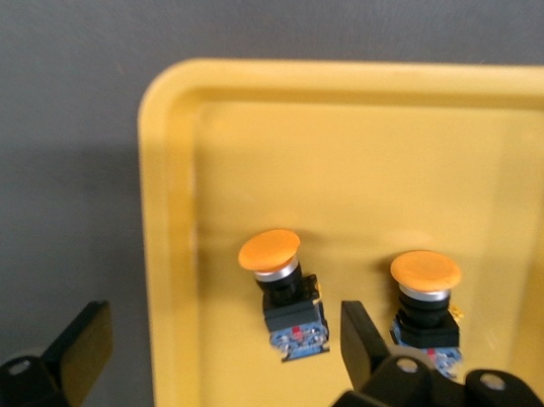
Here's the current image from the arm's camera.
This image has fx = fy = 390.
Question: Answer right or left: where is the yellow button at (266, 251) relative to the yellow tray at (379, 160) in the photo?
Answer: left

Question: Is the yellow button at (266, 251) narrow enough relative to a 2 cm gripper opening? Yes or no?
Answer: no

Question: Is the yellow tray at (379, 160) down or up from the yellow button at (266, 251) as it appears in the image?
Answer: up

